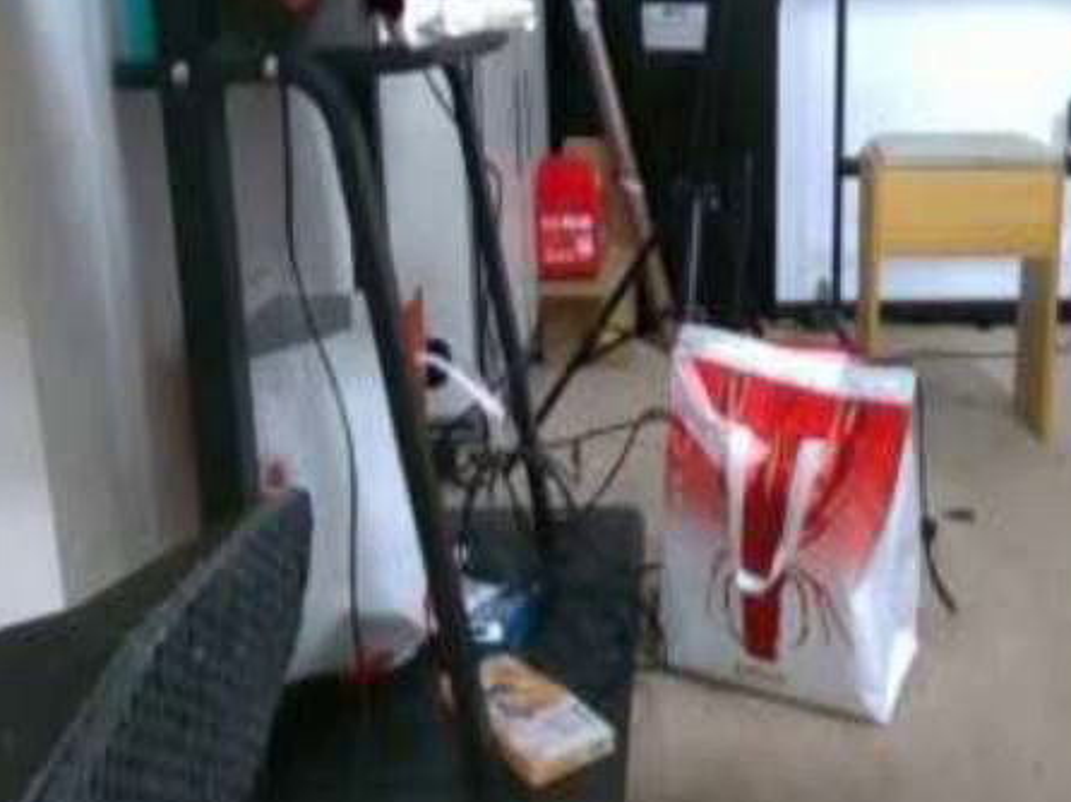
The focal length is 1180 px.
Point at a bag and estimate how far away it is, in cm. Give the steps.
Pixel: (791, 577)
Edges: (666, 517), (918, 531)
Apparent span = √((918 − 666)² + (531 − 517)²) = 252 px
Actual span ≈ 29.1 cm
Depth = focal length × actual span ÷ apparent span = 1180 × 29.1 ÷ 252 = 136.3 cm
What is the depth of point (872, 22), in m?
2.819
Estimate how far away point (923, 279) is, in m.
2.899
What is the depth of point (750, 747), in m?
1.295
